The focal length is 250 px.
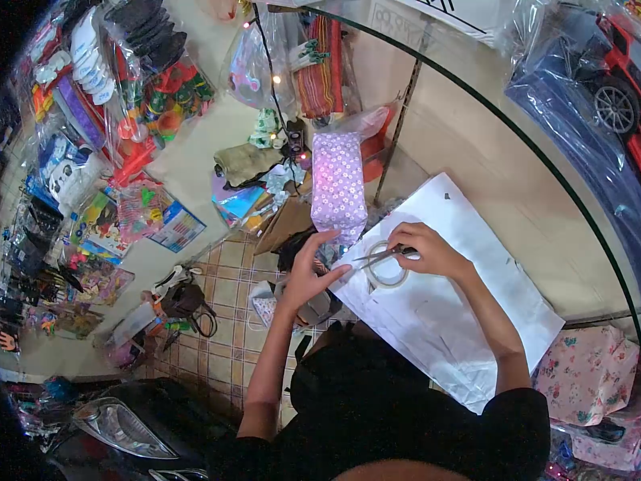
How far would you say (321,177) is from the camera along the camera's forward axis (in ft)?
1.535

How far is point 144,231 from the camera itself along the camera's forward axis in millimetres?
904

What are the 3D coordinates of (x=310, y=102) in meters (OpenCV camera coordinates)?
(-0.030, -0.315, 0.502)

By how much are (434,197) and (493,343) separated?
0.323 m

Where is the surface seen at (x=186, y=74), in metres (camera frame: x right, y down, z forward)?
(-0.395, -0.455, 0.498)

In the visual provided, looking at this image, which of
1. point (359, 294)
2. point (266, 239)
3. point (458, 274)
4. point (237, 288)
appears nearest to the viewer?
point (458, 274)

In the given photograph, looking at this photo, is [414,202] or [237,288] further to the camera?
[237,288]

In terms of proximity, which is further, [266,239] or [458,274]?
[266,239]

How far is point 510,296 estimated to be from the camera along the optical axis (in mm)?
427

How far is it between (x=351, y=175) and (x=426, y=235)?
0.607 feet

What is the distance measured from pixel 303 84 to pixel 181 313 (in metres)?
1.509

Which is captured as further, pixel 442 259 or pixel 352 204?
pixel 352 204

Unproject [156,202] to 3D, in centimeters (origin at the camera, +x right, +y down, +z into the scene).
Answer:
(-69.6, -15.3, 85.9)

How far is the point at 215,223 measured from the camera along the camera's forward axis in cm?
154.2

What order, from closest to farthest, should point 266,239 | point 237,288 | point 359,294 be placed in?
point 359,294, point 266,239, point 237,288

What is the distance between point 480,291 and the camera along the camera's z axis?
0.349 m

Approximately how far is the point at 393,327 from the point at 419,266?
129mm

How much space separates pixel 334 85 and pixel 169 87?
46.8 cm

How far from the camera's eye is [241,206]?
0.968 m

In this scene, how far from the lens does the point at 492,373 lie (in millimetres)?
368

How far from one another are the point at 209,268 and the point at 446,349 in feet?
4.826

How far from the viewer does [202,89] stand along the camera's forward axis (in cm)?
59.5

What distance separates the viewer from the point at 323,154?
0.483 meters
